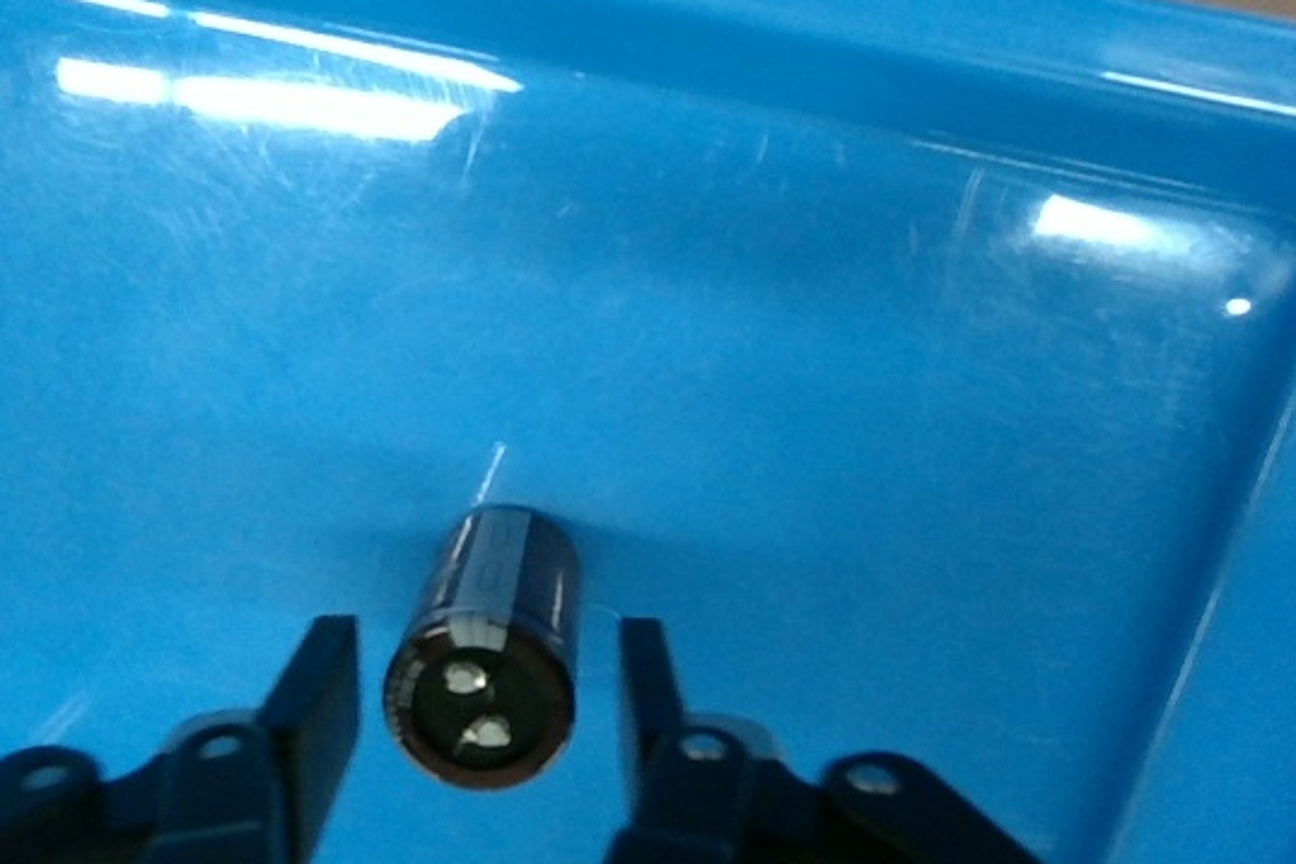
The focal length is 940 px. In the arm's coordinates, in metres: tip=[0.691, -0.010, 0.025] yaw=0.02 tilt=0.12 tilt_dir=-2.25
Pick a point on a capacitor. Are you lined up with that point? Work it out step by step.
Capacitor: pixel (491, 606)
Where the gripper would land: (484, 701)
Offset right in the image: about 0.003 m
Offset up in the image: about 0.025 m
Image right, in the arm's axes = (cos(yaw), sin(yaw)) = (cos(0.02), sin(0.02)) = (1.000, 0.020)
Image up, in the arm's axes = (-sin(yaw), cos(yaw)) = (-0.020, 1.000)
Move = offset right * image right + offset up * image up = 0.003 * (1.000, 0.020) + 0.025 * (-0.020, 1.000) = (0.003, 0.025) m
Goal = tip + move = (0.691, -0.010) + (0.003, 0.025) = (0.694, 0.015) m
Length of the move = sqrt(0.003^2 + 0.025^2) = 0.025 m
Lined up (within 0.02 m)? 0.025 >= 0.02, so no
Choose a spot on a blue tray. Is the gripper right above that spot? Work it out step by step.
Blue tray: pixel (850, 363)
Where the gripper would land: (484, 701)
Offset right in the image: about 0.066 m
Offset up in the image: about 0.055 m
Image right, in the arm's axes = (cos(yaw), sin(yaw)) = (cos(0.02), sin(0.02)) = (1.000, 0.020)
Image up, in the arm's axes = (-sin(yaw), cos(yaw)) = (-0.020, 1.000)
Move = offset right * image right + offset up * image up = 0.066 * (1.000, 0.020) + 0.055 * (-0.020, 1.000) = (0.065, 0.056) m
Goal = tip + move = (0.691, -0.010) + (0.065, 0.056) = (0.756, 0.046) m
Length of the move = sqrt(0.065^2 + 0.056^2) = 0.086 m
Lined up (within 0.02 m)? 0.086 >= 0.02, so no
